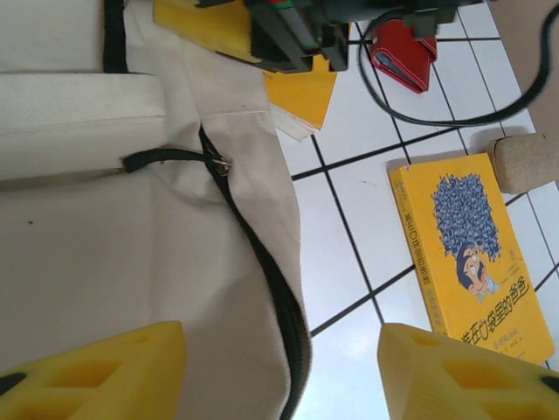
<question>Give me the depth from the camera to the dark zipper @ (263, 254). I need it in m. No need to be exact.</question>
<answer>0.20 metres</answer>
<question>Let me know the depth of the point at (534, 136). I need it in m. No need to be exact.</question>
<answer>0.39 metres</answer>
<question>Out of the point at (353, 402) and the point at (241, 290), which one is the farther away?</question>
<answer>the point at (353, 402)</answer>
